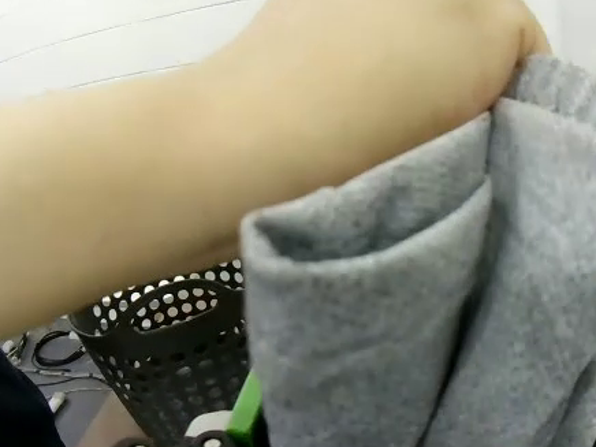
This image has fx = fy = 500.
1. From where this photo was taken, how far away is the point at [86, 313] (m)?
0.52 m
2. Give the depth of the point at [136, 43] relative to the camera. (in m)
1.61 m
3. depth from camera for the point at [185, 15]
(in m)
1.55 m
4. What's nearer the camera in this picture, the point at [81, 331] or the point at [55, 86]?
The point at [81, 331]
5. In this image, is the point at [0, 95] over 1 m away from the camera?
Yes
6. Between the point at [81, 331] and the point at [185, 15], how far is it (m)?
1.38 m
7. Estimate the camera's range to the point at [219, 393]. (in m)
0.49 m
